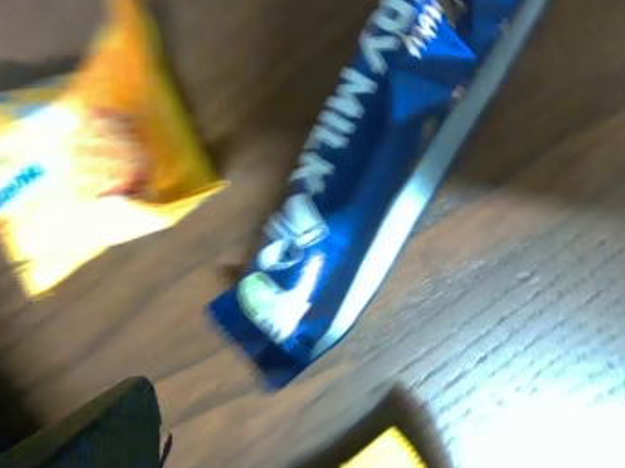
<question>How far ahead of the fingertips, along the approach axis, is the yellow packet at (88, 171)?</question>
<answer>About 2.7 inches</answer>
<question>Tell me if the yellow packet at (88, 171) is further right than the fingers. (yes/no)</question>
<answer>No</answer>
